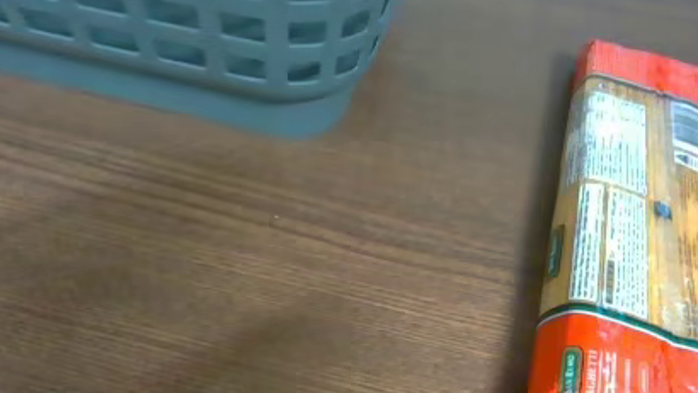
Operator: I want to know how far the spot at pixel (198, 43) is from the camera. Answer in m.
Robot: 0.267
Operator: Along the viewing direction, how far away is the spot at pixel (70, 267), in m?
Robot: 0.250
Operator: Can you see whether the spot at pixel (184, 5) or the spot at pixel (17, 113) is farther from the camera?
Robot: spot at pixel (17, 113)
